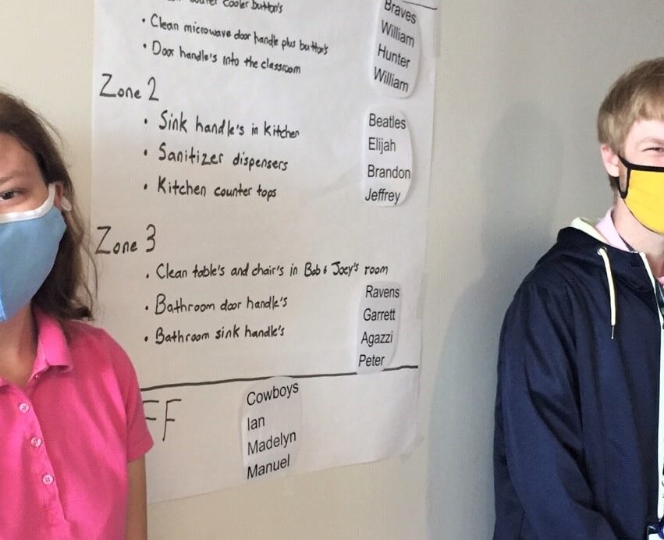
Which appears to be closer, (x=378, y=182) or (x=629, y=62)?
(x=378, y=182)

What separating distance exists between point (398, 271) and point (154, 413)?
1.92ft

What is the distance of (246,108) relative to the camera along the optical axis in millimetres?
1432

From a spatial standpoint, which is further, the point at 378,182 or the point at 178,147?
the point at 378,182

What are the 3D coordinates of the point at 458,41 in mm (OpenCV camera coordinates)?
(262, -475, 1769)

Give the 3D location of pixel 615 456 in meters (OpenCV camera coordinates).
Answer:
(0.52, 0.34, 1.60)

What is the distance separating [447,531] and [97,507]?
3.24ft

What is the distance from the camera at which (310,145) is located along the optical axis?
1.53 meters

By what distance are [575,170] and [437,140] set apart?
1.44ft

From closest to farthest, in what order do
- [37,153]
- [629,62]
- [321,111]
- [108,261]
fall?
[37,153] → [108,261] → [321,111] → [629,62]

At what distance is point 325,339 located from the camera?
62.4 inches

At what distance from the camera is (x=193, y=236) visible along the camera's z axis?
138 centimetres

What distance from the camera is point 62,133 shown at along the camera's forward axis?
4.03ft

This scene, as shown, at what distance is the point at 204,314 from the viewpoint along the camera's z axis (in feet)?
4.61

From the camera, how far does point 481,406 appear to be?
6.19 ft

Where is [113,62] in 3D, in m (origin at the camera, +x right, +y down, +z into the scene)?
(-0.33, -0.32, 1.27)

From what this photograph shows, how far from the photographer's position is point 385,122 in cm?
164

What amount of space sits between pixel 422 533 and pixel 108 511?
2.95 feet

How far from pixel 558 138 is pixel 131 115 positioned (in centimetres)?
107

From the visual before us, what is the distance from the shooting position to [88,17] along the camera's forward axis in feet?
4.07

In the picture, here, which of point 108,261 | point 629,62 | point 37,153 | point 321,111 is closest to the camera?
point 37,153

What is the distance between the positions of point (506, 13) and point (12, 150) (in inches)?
47.4
